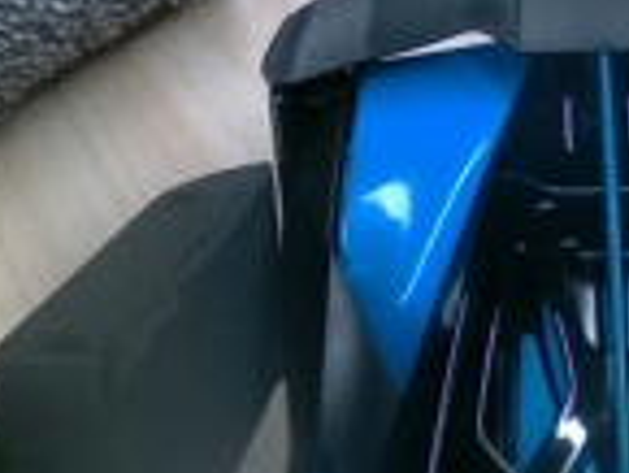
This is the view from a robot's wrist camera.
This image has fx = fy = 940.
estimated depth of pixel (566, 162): 77 millimeters
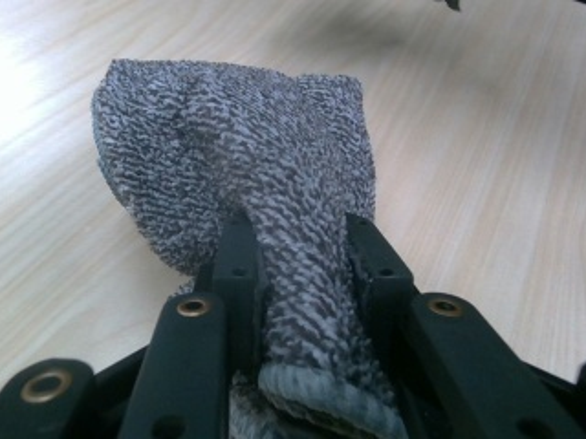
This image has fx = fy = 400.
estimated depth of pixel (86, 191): 181 millimeters
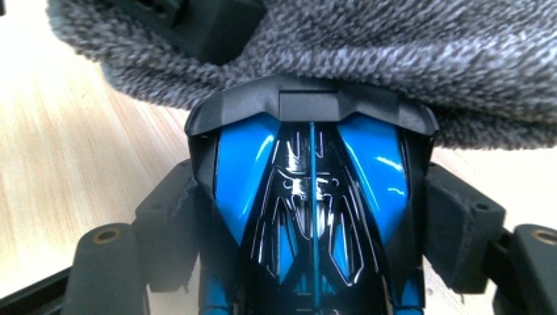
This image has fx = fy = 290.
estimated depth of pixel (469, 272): 62 millimeters
